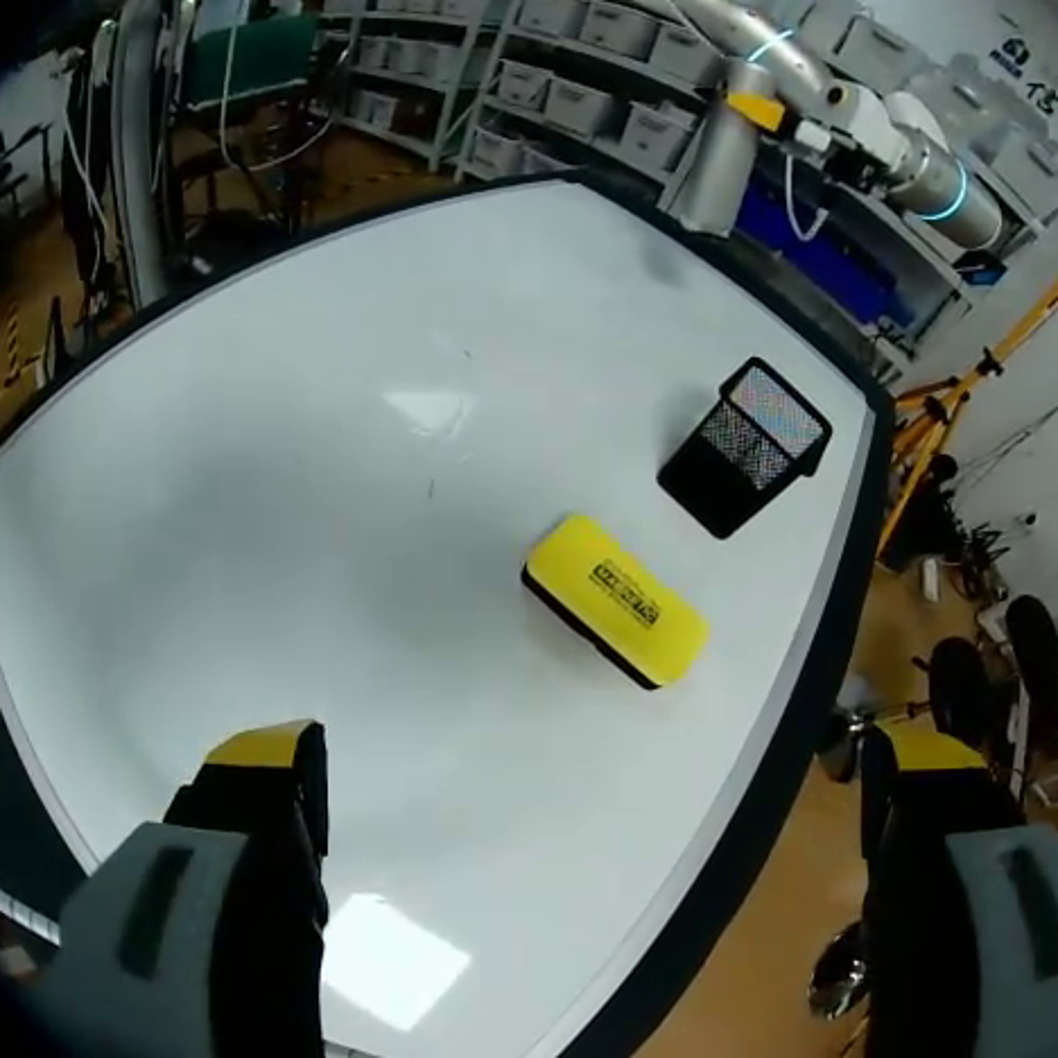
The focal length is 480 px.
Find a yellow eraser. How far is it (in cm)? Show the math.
Position in the image: (591, 582)
Edge pixels: (544, 540), (688, 666)
Apparent size = √((688 − 544)² + (666 − 540)²) = 191 px
Real size ≈ 11.0 cm
Depth = focal length × real size ÷ apparent size = 480 × 11.0 ÷ 191 = 27.6 cm
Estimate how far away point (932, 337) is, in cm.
155.4
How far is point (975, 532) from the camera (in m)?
2.10
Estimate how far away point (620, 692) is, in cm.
26.7
